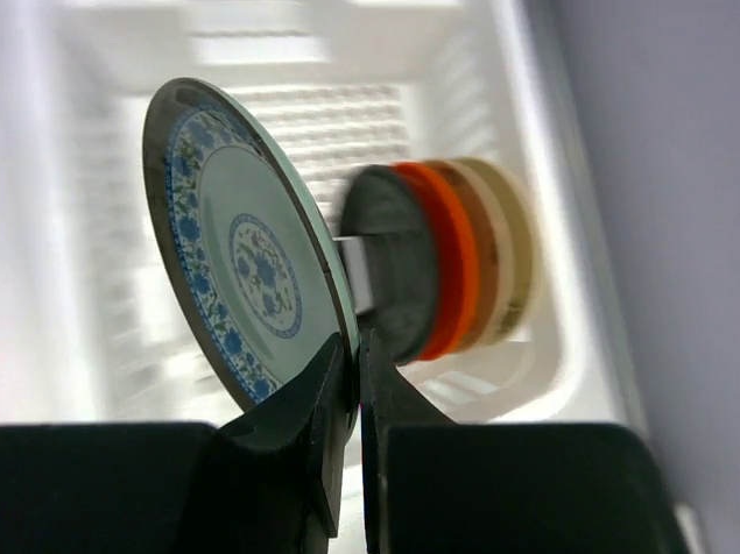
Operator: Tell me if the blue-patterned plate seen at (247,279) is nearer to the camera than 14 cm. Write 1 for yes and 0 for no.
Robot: 0
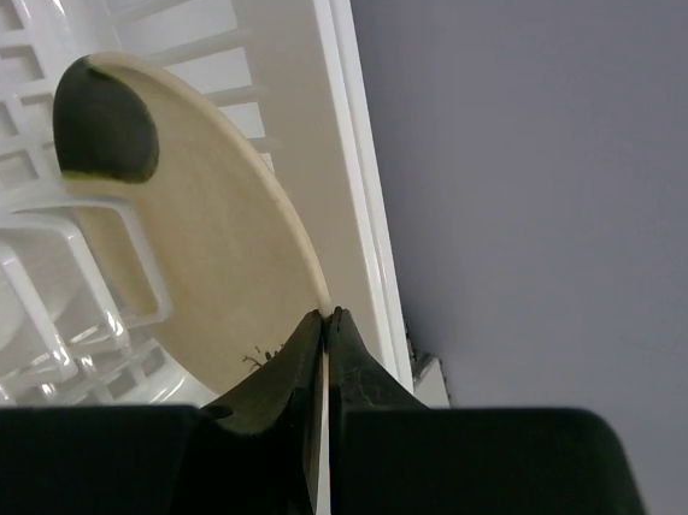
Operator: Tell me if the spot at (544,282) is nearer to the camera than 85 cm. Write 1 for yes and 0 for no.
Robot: 1
